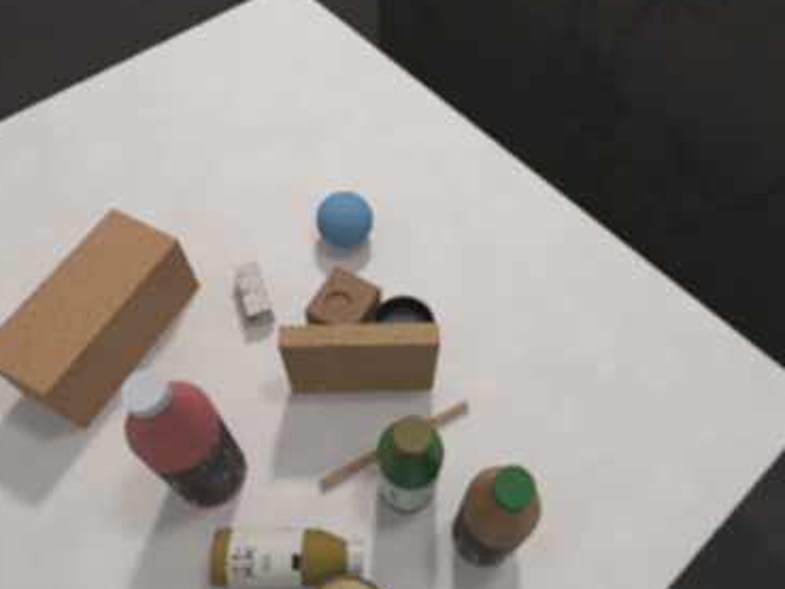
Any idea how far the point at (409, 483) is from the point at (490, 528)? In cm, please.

8 cm

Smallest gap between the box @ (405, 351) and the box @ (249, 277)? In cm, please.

7 cm

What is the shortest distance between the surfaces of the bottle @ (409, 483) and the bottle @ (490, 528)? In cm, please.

3 cm

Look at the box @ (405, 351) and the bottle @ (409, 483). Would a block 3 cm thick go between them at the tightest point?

Yes

